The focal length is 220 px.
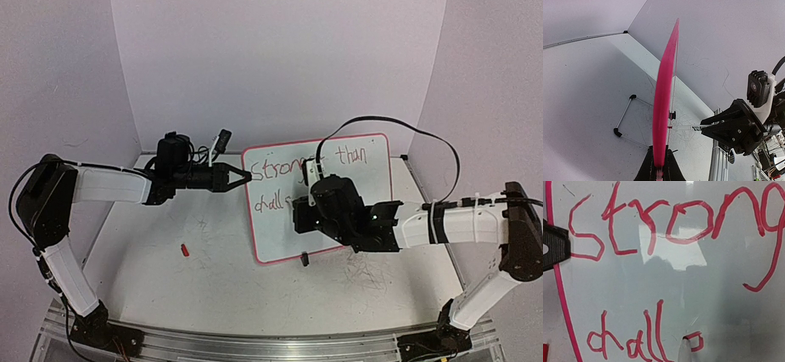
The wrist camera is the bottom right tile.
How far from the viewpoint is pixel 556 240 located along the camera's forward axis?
14.2 centimetres

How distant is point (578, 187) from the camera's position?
0.136 metres

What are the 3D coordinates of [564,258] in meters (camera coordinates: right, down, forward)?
(-0.071, -0.011, 0.145)

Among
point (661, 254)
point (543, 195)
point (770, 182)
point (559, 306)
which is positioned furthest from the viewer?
point (543, 195)

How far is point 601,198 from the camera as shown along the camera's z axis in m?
0.134

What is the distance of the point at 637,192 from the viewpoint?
0.418 ft

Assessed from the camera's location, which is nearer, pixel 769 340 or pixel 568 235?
pixel 769 340

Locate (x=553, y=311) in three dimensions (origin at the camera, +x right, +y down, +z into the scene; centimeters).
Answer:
(-23.0, 7.7, 41.1)

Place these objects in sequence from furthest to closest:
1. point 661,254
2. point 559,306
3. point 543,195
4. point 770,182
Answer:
point 543,195
point 559,306
point 661,254
point 770,182

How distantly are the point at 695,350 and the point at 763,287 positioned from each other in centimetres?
6.2

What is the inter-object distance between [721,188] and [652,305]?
0.084 metres

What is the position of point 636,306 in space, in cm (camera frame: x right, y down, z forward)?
(-1.9, 2.4, 14.5)

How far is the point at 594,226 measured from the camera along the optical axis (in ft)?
0.458

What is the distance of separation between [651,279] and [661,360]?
6.1 centimetres

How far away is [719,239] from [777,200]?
0.135ft

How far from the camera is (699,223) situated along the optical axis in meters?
0.122

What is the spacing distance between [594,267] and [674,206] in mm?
67

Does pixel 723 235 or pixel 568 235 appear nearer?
pixel 723 235

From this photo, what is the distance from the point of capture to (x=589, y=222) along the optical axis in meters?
0.140

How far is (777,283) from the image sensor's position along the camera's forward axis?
11.8 centimetres

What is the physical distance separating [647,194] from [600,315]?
9.1 cm

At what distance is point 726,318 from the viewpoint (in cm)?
13.1

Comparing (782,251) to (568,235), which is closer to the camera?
(782,251)
